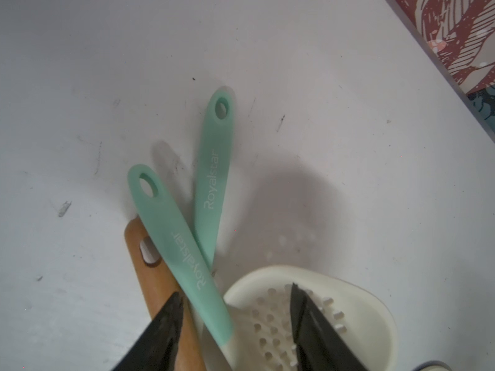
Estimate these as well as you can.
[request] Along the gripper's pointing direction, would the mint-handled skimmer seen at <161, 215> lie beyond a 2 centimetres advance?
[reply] Yes.
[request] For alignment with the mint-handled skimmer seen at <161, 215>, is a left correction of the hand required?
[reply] Yes.
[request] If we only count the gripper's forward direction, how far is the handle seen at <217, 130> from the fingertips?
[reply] Roughly 7.5 centimetres.
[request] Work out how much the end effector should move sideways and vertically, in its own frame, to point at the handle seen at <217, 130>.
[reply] Left by 1.3 centimetres, up by 5.4 centimetres.
